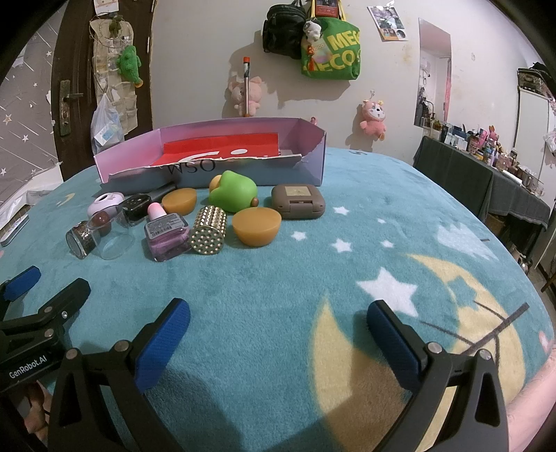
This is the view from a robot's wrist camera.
If I'm looking through this camera, how far away is point x=255, y=358? Reply in plain English. Answer: The distance from the camera to point x=255, y=358 is 0.090 metres.
What is the depth value of point x=346, y=160? Reply in plain English. Answer: Relative to the camera, point x=346, y=160 sits at a depth of 0.371 metres.
Could you tell me how far apart point x=435, y=158 and point x=255, y=358 really are? Reply in plain English. Answer: The vector from point x=435, y=158 to point x=255, y=358 has a length of 1.417 metres.
Which one's further back, point x=435, y=158 or point x=303, y=167? Reply in plain English. Answer: Comparing point x=303, y=167 and point x=435, y=158, the more distant object is point x=435, y=158.
Point x=295, y=119 is how far from the camera? Reply in plain English. Answer: In this image, the depth of point x=295, y=119 is roughly 0.383 metres.
Quick one: depth of point x=406, y=354? Reply in plain English. Answer: Point x=406, y=354 lies at roughly 0.064 metres from the camera.
